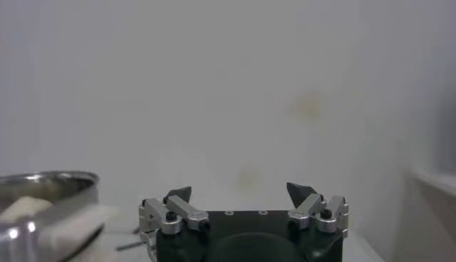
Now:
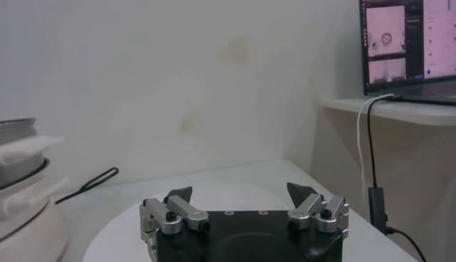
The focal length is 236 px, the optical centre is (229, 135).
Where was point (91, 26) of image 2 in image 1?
[167, 78]
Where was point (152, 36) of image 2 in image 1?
[222, 89]
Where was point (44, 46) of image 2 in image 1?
[125, 95]
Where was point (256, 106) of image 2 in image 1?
[328, 171]
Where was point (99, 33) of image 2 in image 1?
[173, 85]
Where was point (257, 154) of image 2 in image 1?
hidden
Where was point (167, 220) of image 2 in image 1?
on the gripper
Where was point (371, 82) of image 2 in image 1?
out of view
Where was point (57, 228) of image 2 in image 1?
out of view
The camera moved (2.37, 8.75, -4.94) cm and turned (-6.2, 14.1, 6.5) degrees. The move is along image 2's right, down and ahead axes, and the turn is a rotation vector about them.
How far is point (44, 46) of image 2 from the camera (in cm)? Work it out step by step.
Match in image 1: (125, 95)
Lens distortion: small
Without the rotation = (125, 95) rotated by (6.2, -14.1, -6.5) degrees = (35, 77)
Shift in y = 77 - 46 = 31 px
Pixels from centre = 77 - 135 = -58 px
Depth = (focal length · move down - pixels from centre · move ahead) / shift = (236 · 8.75 - (-58) · (-4.94)) / 31 = (2065 - 286.52) / 31 = 1778.48 / 31 = 57.4 cm
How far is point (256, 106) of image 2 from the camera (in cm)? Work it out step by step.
Match in image 1: (328, 171)
Lens distortion: small
Without the rotation = (328, 171) rotated by (6.2, -14.1, -6.5) degrees = (266, 136)
Shift in y = 136 - 106 = 30 px
Pixels from centre = 136 - 135 = 1 px
Depth = (focal length · move down - pixels from centre · move ahead) / shift = (236 · 8.75 - 1 · (-4.94)) / 30 = (2065 - (-4.94)) / 30 = 2069.94 / 30 = 69.0 cm
